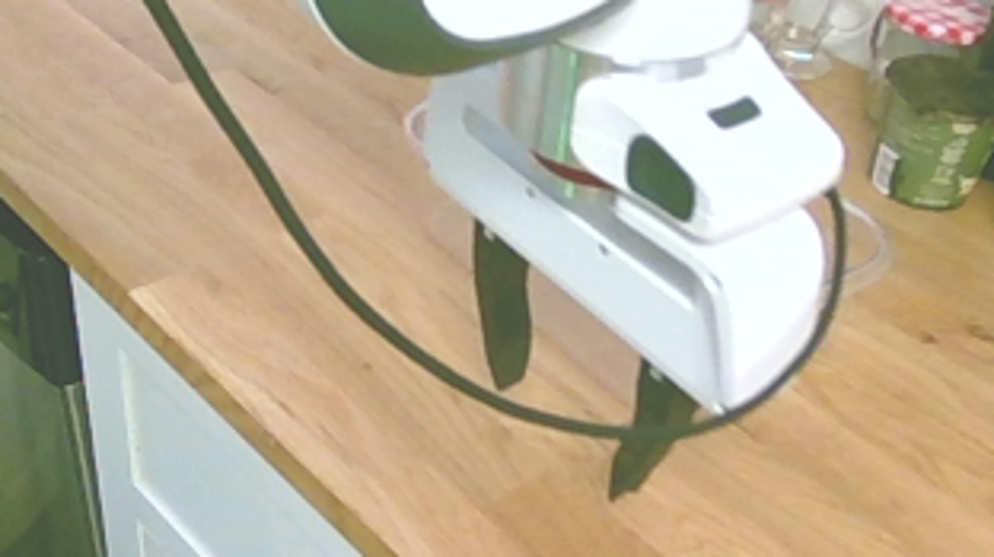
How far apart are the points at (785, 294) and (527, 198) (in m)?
0.123
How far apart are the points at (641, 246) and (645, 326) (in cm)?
3.2
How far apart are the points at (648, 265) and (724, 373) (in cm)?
5.1
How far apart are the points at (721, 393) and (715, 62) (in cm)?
12.1
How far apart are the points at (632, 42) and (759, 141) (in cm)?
5.6
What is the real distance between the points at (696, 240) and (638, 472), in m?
0.160
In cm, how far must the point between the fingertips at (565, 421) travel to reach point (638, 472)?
4.9
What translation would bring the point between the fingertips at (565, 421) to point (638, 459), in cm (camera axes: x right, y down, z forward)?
2.9, 1.2, -4.5
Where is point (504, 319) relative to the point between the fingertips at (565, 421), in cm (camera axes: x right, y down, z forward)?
-2.9, -4.9, -0.5
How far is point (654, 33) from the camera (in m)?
0.418
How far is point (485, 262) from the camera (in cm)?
57.7
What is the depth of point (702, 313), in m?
0.454
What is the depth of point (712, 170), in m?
0.414
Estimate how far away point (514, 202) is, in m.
0.527
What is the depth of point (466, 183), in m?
0.553
